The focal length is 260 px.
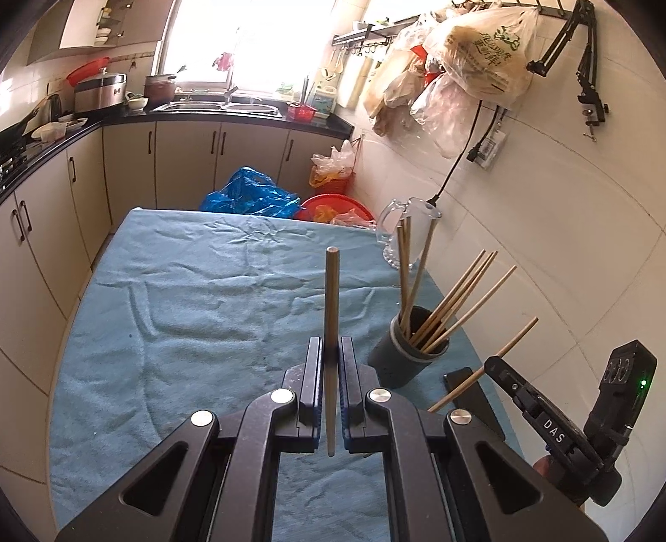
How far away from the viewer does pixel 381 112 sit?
0.90 metres

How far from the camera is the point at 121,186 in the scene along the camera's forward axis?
42.34 inches

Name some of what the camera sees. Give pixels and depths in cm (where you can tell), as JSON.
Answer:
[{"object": "rumpled blue terry-cloth towel", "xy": [186, 317], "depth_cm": 32.0}, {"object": "single round wooden chopstick", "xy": [331, 300]}]

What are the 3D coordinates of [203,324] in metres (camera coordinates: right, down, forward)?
(-0.179, 0.073, 0.323)

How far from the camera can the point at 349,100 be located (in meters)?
1.27

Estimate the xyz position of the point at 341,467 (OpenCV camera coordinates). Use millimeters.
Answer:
(10, 226, 237)

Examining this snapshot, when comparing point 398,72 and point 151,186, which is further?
point 151,186

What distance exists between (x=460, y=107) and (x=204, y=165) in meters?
1.24

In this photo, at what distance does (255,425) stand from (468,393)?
421mm

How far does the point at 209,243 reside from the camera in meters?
0.45

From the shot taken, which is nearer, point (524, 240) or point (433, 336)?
point (433, 336)

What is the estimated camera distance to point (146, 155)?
1.03 meters

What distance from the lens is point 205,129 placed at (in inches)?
42.11

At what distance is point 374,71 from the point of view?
956 millimetres

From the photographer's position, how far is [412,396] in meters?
0.34

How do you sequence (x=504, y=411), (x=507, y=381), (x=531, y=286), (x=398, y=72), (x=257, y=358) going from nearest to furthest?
(x=507, y=381), (x=257, y=358), (x=504, y=411), (x=531, y=286), (x=398, y=72)

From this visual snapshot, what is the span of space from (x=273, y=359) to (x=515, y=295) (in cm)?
53.3

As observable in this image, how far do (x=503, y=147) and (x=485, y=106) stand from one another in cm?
14.1
